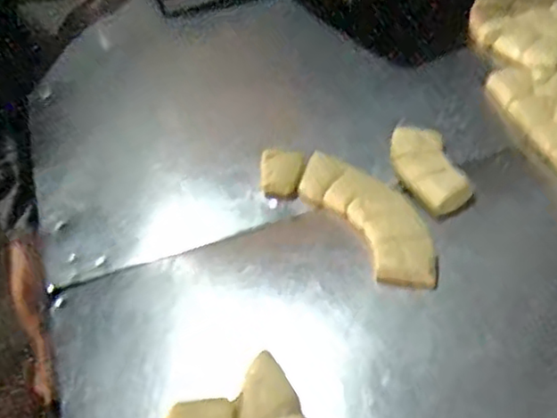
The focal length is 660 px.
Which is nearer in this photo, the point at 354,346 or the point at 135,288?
the point at 354,346

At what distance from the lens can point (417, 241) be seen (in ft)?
2.202

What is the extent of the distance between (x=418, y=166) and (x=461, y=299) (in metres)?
0.178

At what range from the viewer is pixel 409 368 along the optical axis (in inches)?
22.69

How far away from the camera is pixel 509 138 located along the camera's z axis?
79.3 centimetres

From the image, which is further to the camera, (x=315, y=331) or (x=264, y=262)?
(x=264, y=262)

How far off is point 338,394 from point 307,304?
10.3cm

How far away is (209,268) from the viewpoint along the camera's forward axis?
0.682m

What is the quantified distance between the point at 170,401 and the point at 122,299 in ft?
0.454

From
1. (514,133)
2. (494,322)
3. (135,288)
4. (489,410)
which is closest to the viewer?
(489,410)

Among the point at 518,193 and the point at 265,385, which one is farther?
the point at 518,193

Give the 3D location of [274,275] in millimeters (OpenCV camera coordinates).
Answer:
(-4, 66, 664)

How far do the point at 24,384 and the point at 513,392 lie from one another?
16.47 inches

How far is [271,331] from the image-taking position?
1.988ft

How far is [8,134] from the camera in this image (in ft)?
3.387

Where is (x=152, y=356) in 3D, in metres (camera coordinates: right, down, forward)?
(-0.113, 0.132, 0.605)

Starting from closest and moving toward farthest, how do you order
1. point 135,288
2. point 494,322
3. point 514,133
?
1. point 494,322
2. point 135,288
3. point 514,133

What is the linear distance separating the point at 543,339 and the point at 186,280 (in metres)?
0.338

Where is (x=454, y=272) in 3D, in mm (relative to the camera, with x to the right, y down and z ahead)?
(172, 62, 647)

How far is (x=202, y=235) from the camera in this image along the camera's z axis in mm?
725

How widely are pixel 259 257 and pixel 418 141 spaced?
0.794 ft

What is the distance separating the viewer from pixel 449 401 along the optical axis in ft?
1.814

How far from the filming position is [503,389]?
554 millimetres
